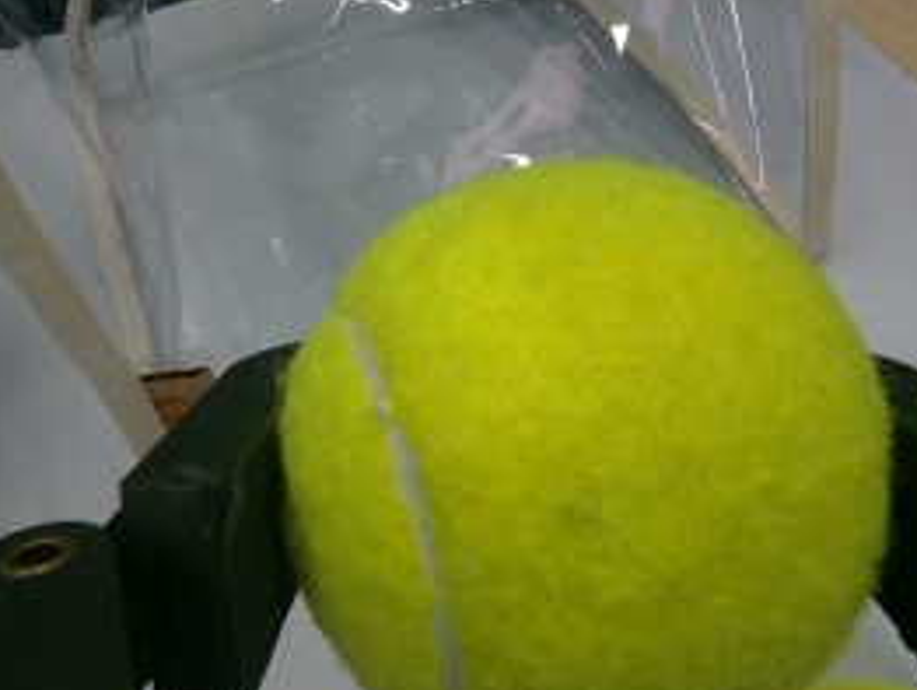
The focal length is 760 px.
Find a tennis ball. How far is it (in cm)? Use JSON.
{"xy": [589, 425], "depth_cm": 6.1}
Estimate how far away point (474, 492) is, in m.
0.062
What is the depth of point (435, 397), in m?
0.064
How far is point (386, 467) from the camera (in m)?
0.065
